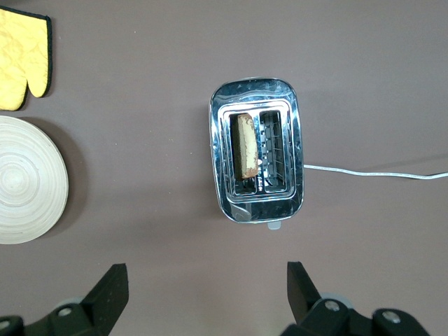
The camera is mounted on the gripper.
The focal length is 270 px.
How far away from the fingertips is the toaster at <295, 162>?
a) 33.8 centimeters
b) 74.1 centimeters
c) 355.1 centimeters
d) 162.2 centimeters
Answer: a
